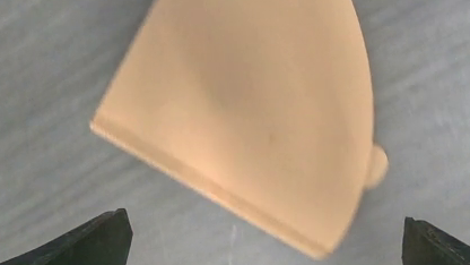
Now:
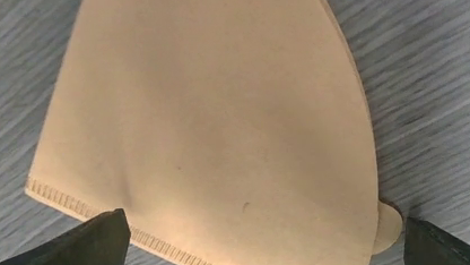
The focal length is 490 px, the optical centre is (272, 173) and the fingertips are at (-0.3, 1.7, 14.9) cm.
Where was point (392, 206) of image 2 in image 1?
[381, 148]
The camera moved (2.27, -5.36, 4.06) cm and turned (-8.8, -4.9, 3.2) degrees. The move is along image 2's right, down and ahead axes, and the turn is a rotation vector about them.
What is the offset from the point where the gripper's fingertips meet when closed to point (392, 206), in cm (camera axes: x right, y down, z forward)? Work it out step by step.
In image 1: (381, 148)
Lens distortion: small
Without the rotation = (381, 148) rotated by (8.8, 4.9, -3.2) degrees = (425, 62)
Parallax in y = 62 - 206 = -144 px
Pixels from centre = 62 - 173 = -111 px
Depth = (focal length × move down - pixels from centre × move ahead) / parallax = (490 × (-5.36) - (-111) × 4.06) / (-144) = (-2626.4 - (-450.66)) / (-144) = -2175.74 / (-144) = 15.1 cm
Right of the camera = (x - centre x) × depth / focal length = (392 - 272) × 15.1 / 490 = 3.7 cm
Down from the camera = (y - centre y) × depth / focal length = (206 - 173) × 15.1 / 490 = 1.0 cm
From the fingertips = (right, down, depth) - fingertips = (3.7, 1.0, 15.1) - (-0.3, 1.7, 14.9) = (4.0, -0.7, 0.2) cm
Is that point where the fingertips would close? maybe
